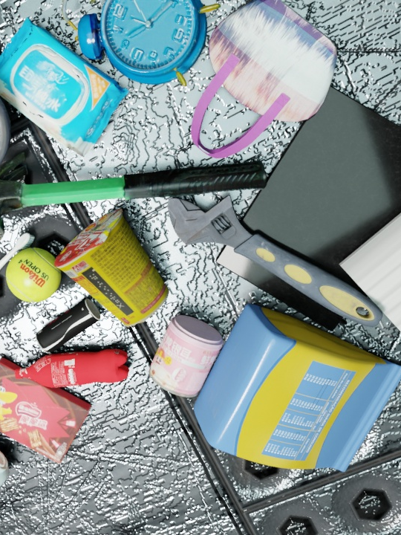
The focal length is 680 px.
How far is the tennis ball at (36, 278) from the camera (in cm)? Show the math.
Opposite edges: (4, 275), (61, 275)
True span ~ 6.8 cm
Apparent span = 61 - 4 = 57 px
Depth = focal length * true span / apparent span = 680 * 6.8 / 57 = 81.1 cm
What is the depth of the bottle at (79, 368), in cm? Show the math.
Opposite edges: (16, 376), (127, 366)
True span ~ 13.9 cm
Apparent span = sqrt((127 - 16)**2 + (376 - 366)**2) = 111 px
Depth = focal length * true span / apparent span = 680 * 13.9 / 111 = 85.2 cm
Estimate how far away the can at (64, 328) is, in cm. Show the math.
Opposite edges: (39, 344), (96, 305)
True span ~ 8.5 cm
Apparent span = sqrt((96 - 39)**2 + (344 - 305)**2) = 69 px
Depth = focal length * true span / apparent span = 680 * 8.5 / 69 = 83.8 cm
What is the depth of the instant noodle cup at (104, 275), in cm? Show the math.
Opposite edges: (80, 231), (152, 314)
True span ~ 12.7 cm
Apparent span = sqrt((152 - 80)**2 + (314 - 231)**2) = 110 px
Depth = focal length * true span / apparent span = 680 * 12.7 / 110 = 78.5 cm
